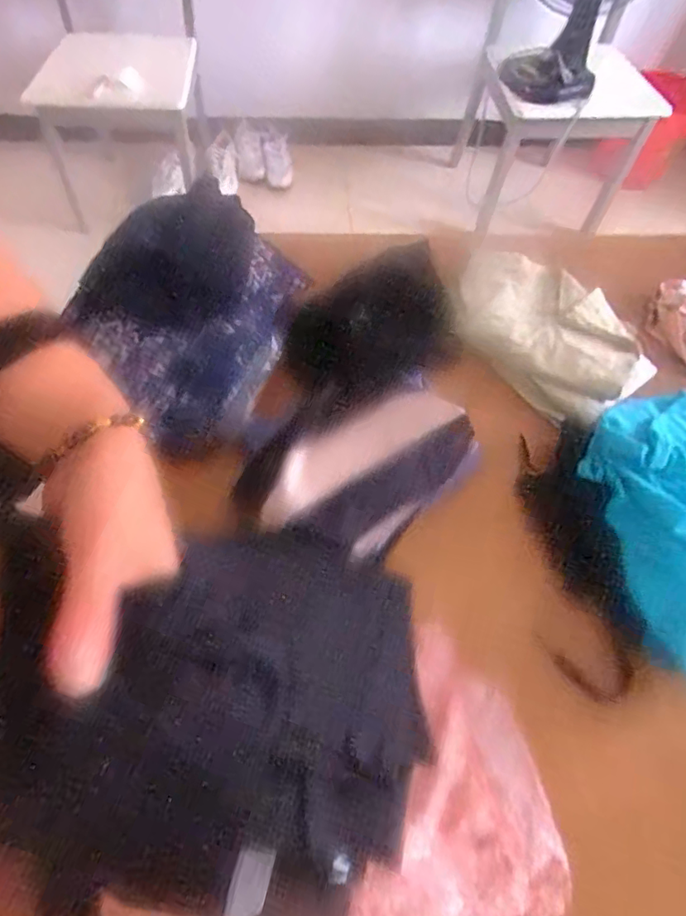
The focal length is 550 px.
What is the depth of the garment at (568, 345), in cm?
77.2
